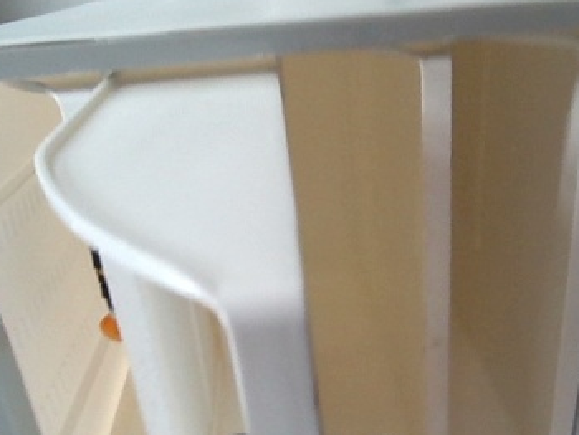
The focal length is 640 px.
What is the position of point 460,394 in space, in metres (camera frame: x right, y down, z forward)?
(0.108, 0.112, 0.392)

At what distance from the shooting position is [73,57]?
231 millimetres

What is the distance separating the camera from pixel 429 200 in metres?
0.266

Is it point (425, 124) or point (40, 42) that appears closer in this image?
point (40, 42)

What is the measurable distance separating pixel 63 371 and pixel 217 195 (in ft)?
0.841

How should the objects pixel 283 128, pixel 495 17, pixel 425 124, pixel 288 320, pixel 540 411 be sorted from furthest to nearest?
pixel 540 411 > pixel 425 124 > pixel 495 17 > pixel 283 128 > pixel 288 320

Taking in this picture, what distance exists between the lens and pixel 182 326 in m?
0.301

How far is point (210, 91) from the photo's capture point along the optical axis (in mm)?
225

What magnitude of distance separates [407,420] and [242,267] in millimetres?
297

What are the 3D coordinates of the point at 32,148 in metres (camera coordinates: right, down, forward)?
(-0.134, -0.036, 0.351)

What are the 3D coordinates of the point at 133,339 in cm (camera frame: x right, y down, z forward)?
(-6.7, 5.3, 28.0)

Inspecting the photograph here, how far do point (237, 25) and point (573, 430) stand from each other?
257 millimetres

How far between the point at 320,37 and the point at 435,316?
0.439ft

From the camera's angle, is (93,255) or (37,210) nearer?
(37,210)

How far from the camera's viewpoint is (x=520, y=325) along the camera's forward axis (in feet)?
1.122

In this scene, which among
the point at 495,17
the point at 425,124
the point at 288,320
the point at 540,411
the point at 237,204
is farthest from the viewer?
the point at 540,411

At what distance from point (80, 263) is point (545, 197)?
0.269 metres

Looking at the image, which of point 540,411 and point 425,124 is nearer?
point 425,124

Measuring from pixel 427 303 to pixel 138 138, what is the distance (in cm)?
16.0

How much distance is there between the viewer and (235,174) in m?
0.144

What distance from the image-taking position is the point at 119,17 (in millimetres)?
324

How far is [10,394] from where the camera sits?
0.292m

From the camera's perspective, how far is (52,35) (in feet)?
0.797
